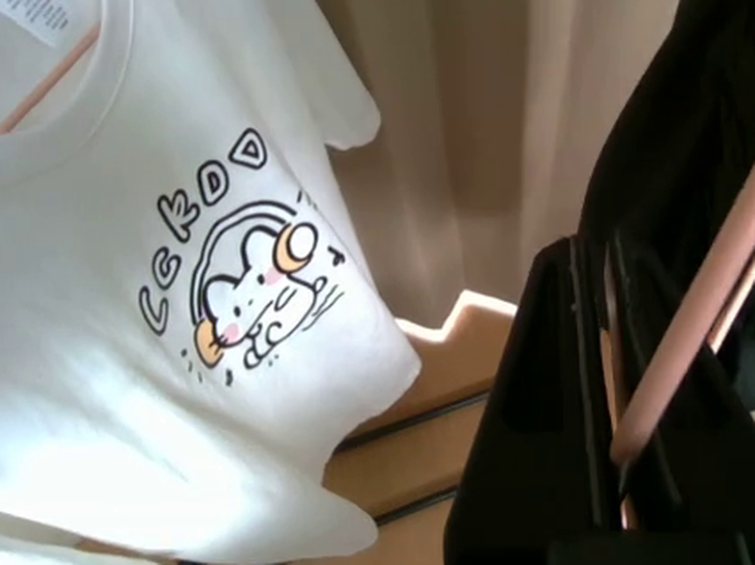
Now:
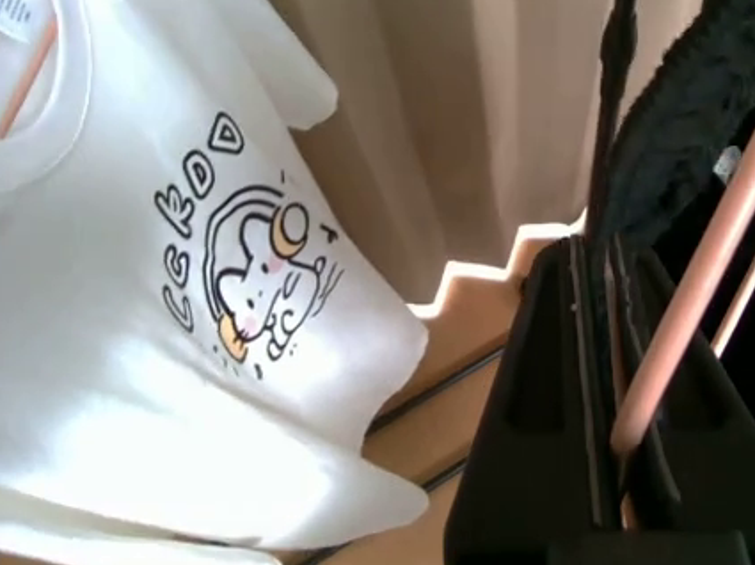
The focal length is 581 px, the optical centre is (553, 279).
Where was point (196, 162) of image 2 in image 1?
[212, 171]
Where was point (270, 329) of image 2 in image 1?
[253, 338]
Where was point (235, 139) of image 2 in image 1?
[258, 155]
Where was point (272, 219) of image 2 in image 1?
[279, 234]
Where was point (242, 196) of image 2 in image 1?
[253, 209]
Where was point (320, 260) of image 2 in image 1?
[321, 280]
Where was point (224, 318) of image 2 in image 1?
[204, 323]
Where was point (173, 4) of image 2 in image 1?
[217, 22]
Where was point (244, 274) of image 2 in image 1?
[237, 282]
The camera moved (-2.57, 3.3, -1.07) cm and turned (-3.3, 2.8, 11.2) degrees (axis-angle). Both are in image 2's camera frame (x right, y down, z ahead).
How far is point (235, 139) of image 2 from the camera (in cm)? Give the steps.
Match in image 1: (258, 155)
Lens distortion: small
Corrected for the turn = (258, 155) rotated by (3.3, -2.8, -11.2) degrees = (195, 181)
Disparity in y = 181 - 139 = 42 px
Pixels from centre = 181 - 279 = -98 px
Depth = (focal length × move down - pixels from centre × move ahead) / disparity = (581 × 3.3 - (-98) × (-1.07)) / 42 = (1917.3 - 104.86) / 42 = 1812.44 / 42 = 43.2 cm
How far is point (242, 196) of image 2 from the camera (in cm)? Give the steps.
Match in image 1: (253, 209)
Lens distortion: small
Corrected for the turn = (253, 209) rotated by (3.3, -2.8, -11.2) degrees = (203, 237)
Disparity in y = 237 - 196 = 41 px
Pixels from centre = 237 - 279 = -42 px
Depth = (focal length × move down - pixels from centre × move ahead) / disparity = (581 × 3.3 - (-42) × (-1.07)) / 41 = (1917.3 - 44.94) / 41 = 1872.36 / 41 = 45.7 cm
